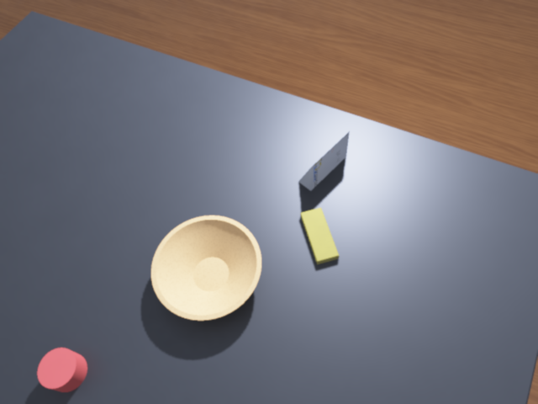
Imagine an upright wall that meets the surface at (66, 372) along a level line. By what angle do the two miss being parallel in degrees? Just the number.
90

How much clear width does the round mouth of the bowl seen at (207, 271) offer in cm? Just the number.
10.7

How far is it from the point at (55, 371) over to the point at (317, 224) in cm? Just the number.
30.5

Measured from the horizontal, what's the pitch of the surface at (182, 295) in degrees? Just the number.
37

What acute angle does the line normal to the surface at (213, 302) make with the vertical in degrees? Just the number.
37

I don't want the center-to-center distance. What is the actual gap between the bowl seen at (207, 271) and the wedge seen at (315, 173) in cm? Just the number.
9.5

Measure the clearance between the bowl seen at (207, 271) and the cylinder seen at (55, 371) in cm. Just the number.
9.6

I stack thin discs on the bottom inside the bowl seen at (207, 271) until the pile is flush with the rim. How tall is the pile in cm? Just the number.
2.7

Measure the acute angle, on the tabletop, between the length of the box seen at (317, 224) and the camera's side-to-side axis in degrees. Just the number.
75

